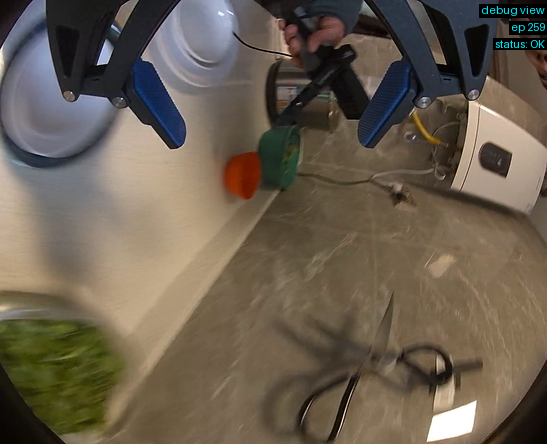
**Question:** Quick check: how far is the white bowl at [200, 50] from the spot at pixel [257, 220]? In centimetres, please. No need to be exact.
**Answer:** 41 centimeters.

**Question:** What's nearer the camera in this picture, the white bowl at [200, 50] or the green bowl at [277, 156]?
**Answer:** The white bowl.

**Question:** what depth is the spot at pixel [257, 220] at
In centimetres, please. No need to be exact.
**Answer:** 54 centimeters.

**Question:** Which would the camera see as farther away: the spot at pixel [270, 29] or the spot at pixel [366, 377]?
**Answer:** The spot at pixel [270, 29].

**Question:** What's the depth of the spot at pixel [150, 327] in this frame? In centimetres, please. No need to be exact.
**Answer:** 25 centimeters.

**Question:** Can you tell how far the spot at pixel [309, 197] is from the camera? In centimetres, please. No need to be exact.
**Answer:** 64 centimeters.

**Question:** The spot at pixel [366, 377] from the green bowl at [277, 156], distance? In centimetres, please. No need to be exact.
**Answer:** 54 centimeters.

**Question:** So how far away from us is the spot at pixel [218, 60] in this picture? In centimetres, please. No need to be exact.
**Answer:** 32 centimeters.

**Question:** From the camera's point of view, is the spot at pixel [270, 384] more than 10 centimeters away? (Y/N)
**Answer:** Y.

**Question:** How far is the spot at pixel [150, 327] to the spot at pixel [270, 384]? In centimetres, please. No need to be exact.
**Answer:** 20 centimeters.

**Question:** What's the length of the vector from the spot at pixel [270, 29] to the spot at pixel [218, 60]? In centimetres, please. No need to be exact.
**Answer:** 33 centimeters.

